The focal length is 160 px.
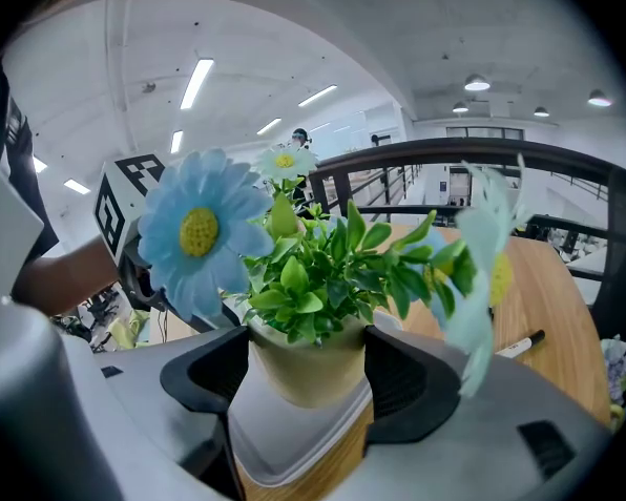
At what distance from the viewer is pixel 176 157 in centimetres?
364.1

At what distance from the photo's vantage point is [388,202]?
1753 millimetres

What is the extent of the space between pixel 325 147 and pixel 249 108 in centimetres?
284.4

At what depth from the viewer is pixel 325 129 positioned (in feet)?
14.795

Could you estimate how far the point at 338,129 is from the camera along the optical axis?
4310 mm

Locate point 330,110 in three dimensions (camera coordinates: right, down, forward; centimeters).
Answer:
(58.5, -438.7, 404.5)

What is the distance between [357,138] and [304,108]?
6.997 feet

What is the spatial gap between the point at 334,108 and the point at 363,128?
45.14 inches

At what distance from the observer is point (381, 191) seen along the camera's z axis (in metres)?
1.581

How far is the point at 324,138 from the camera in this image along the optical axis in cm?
467.5

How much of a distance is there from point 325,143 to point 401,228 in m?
5.531

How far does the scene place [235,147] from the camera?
5013 millimetres

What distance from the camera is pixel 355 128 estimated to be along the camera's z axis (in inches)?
159.37

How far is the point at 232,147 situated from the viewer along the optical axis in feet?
16.194

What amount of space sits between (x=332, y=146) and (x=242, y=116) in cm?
328.3

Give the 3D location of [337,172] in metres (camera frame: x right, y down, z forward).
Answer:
(0.107, -0.333, 0.640)

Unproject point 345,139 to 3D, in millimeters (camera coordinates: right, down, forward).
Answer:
(1035, -3502, 4379)
